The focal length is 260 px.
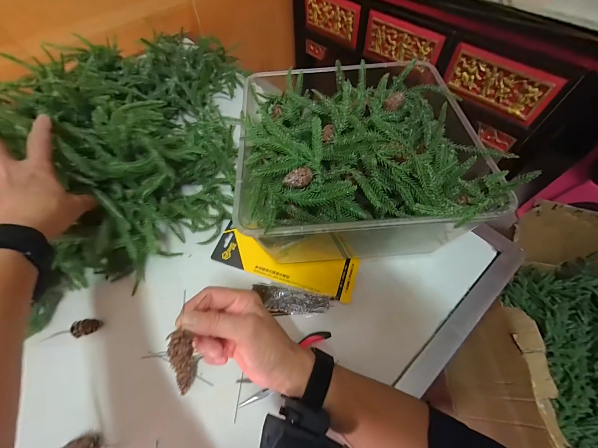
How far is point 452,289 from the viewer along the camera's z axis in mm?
365

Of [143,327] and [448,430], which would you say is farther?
[143,327]

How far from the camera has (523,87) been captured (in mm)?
600

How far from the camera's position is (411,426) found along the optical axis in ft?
0.812

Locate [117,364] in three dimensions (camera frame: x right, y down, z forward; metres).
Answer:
(-0.239, 0.186, 0.338)

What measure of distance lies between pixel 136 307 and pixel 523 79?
904 millimetres

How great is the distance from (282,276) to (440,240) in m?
0.231

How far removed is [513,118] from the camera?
65.0cm

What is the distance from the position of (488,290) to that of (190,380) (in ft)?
1.370

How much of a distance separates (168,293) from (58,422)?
0.176 m

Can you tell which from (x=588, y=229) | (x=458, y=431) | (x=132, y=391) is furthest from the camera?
(x=588, y=229)

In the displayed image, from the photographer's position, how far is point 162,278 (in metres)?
0.398

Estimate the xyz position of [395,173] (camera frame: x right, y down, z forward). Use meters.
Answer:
(0.105, -0.055, 0.280)

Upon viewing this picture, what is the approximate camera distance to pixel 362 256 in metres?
0.399

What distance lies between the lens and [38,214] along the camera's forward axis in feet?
0.841

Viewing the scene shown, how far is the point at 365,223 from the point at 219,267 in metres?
0.247

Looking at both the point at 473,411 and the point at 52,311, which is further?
the point at 473,411

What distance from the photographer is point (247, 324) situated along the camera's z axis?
23.1 centimetres

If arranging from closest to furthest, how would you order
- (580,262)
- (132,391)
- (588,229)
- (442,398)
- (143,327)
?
(132,391) → (143,327) → (442,398) → (588,229) → (580,262)

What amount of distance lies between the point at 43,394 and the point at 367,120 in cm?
52.0

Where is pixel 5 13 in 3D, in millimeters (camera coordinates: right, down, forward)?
(-644, -460, 562)

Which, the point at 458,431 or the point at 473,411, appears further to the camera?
the point at 473,411

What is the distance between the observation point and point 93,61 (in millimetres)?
514
